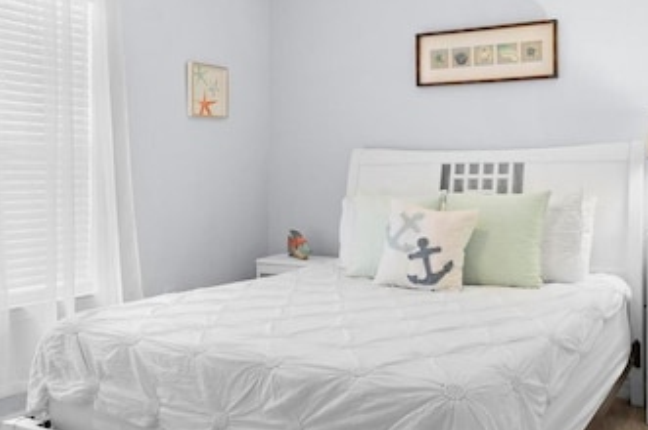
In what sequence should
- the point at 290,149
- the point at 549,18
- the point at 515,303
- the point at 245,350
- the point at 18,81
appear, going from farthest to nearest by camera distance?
the point at 290,149 → the point at 549,18 → the point at 18,81 → the point at 515,303 → the point at 245,350

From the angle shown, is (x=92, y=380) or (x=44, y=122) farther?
(x=44, y=122)

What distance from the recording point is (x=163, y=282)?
160 inches

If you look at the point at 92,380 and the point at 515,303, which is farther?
the point at 515,303

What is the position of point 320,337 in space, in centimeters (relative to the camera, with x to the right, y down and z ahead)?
(-1, 37, 211)

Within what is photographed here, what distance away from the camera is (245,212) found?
4.68 m

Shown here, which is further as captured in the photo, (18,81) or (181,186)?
(181,186)

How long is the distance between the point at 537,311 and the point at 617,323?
0.68m

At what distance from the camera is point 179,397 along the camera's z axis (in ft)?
6.47

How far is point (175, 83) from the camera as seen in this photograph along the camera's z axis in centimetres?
408

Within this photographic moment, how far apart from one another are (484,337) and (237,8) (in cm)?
318

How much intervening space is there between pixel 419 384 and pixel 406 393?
0.04m

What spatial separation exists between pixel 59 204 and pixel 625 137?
290 cm

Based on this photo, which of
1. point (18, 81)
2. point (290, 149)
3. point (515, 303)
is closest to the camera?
point (515, 303)

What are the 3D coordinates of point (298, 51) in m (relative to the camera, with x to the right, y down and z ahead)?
(-0.17, -1.13, 4.73)

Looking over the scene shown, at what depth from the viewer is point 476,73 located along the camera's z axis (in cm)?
401

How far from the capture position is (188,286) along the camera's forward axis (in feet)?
13.9

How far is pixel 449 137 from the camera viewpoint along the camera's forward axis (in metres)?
4.16

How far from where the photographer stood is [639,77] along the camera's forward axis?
355 centimetres

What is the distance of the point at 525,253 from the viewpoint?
10.0ft

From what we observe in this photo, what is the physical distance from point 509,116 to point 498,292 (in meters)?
1.42

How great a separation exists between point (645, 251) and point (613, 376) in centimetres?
91

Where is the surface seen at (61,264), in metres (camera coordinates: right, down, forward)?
(-1.26, 0.24, 3.37)
